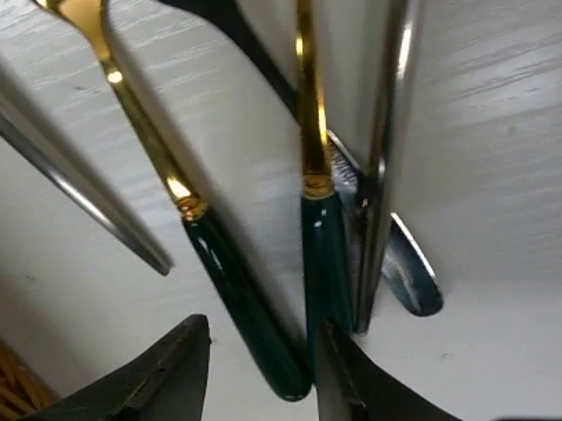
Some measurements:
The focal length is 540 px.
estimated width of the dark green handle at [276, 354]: 1.2 cm
